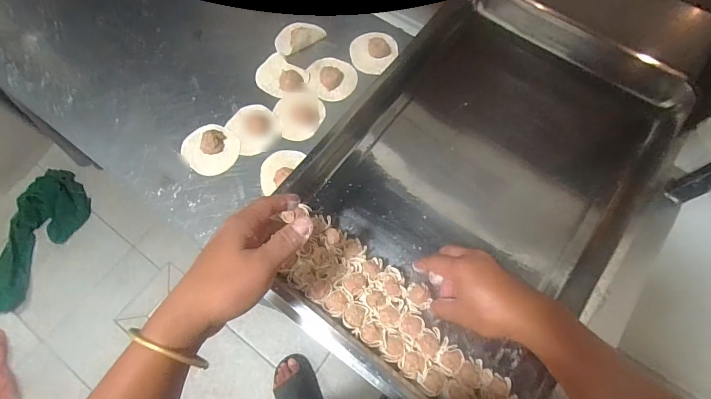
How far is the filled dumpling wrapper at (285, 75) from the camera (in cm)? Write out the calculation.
Edge pixels: (268, 57), (306, 83)
Physical size ≈ 7.4 cm
Size in pixels = √((306 − 268)² + (83 − 57)²) = 46 px
Focal length ≈ 380 px
Depth = focal length × physical size / size in pixels = 380 × 7.4 / 46 = 61.1 cm
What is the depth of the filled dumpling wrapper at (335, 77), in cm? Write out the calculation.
Edge pixels: (309, 79), (358, 79)
Physical size ≈ 7.8 cm
Size in pixels = 358 − 309 = 49 px
Depth = focal length × physical size / size in pixels = 380 × 7.8 / 49 = 60.5 cm
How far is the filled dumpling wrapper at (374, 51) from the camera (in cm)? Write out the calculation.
Edge pixels: (349, 52), (398, 52)
Physical size ≈ 8.1 cm
Size in pixels = 398 − 349 = 49 px
Depth = focal length × physical size / size in pixels = 380 × 8.1 / 49 = 62.8 cm
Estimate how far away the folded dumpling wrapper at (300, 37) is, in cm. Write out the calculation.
Edge pixels: (276, 50), (322, 28)
Physical size ≈ 8.6 cm
Size in pixels = √((322 − 276)² + (50 − 28)²) = 51 px
Depth = focal length × physical size / size in pixels = 380 × 8.6 / 51 = 64.1 cm
